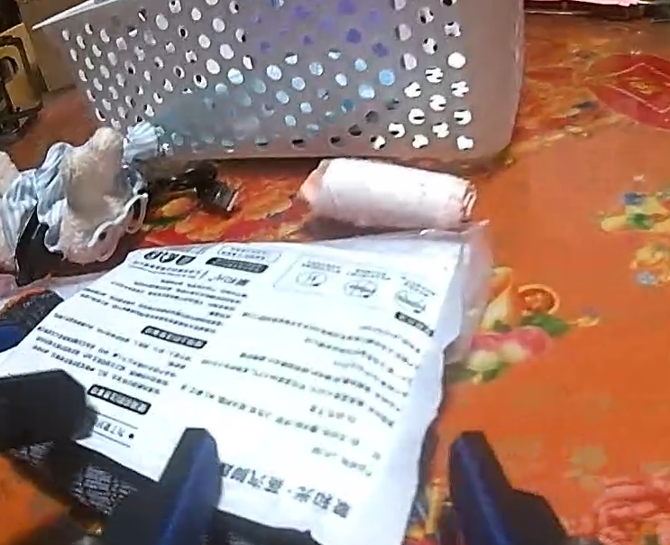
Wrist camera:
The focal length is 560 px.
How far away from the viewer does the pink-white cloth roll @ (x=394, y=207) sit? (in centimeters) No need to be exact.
23 centimeters
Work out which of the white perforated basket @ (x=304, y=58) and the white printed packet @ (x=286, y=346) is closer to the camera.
the white printed packet
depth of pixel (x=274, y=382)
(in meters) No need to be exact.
0.15 meters
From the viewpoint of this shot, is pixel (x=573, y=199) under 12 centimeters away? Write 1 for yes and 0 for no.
0
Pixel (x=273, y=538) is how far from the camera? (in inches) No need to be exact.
5 inches
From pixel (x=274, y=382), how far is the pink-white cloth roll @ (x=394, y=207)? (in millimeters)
112 millimeters
